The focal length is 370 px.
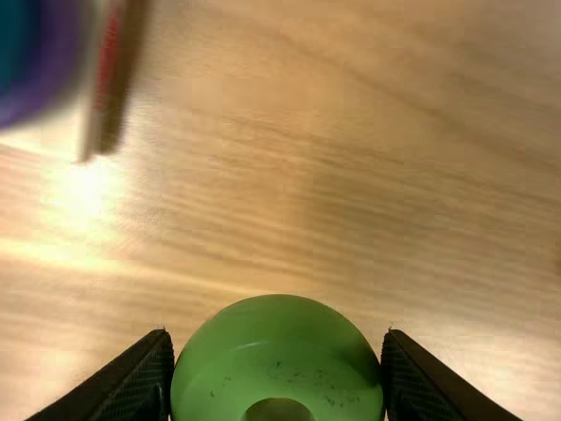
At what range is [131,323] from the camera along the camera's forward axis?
7.20 inches

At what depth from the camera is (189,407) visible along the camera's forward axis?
0.261ft

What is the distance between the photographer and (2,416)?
0.651 ft

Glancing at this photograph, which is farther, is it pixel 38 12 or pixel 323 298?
pixel 323 298

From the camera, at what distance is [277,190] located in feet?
0.539

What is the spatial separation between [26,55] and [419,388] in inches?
5.15

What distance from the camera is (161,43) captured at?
0.144m

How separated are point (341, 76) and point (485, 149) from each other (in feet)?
0.237

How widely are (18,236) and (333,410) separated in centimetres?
16.1

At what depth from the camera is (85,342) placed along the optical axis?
0.608ft

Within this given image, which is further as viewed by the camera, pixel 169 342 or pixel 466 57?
pixel 466 57

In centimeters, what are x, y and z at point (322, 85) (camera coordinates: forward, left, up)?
(15.1, -1.7, 5.1)

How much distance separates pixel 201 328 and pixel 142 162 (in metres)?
0.096

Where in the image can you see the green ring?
(277, 357)

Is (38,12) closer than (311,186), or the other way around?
(38,12)

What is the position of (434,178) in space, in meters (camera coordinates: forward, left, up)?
(0.165, -0.069, 0.014)

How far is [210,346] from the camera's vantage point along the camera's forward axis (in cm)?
7.9

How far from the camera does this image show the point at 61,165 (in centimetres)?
15.7
